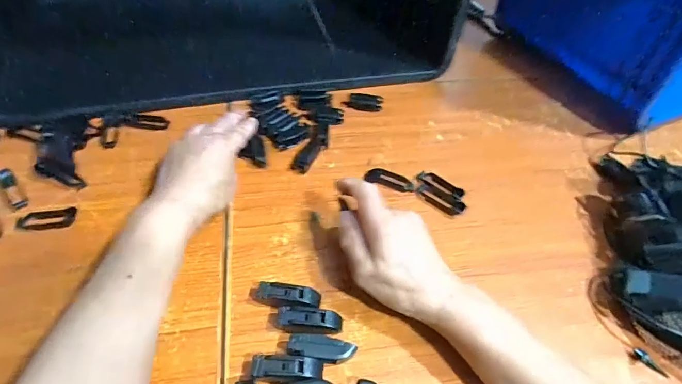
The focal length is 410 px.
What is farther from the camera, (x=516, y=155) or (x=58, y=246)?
(x=516, y=155)

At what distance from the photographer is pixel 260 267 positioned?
387 mm

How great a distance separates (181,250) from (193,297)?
0.176ft

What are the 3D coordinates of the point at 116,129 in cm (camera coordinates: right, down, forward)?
(-27.6, -7.6, 50.0)

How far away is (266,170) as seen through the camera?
460 millimetres

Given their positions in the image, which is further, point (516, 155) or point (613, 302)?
point (516, 155)

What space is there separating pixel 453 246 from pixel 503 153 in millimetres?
182

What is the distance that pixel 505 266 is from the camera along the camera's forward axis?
17.33 inches

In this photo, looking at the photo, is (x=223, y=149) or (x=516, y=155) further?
(x=516, y=155)

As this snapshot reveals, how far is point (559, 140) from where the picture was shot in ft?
1.775

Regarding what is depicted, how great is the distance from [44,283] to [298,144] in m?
0.287

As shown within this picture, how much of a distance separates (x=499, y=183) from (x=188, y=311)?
0.377 meters

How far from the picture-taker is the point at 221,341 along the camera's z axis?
1.108ft

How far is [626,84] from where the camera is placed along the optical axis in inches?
20.53

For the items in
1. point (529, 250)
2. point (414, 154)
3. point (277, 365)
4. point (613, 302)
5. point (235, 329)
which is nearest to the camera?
point (277, 365)

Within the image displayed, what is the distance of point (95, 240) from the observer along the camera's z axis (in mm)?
398

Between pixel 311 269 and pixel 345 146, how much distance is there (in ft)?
0.574

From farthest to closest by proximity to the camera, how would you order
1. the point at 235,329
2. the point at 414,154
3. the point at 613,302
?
the point at 414,154 → the point at 613,302 → the point at 235,329

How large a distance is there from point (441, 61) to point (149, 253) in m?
0.454

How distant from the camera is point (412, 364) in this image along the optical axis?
33.6 cm

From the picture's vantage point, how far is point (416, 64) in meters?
0.588

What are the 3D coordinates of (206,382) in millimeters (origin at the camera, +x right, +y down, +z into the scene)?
(-105, 148, 317)

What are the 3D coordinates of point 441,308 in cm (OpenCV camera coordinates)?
(7.9, 9.1, 31.7)
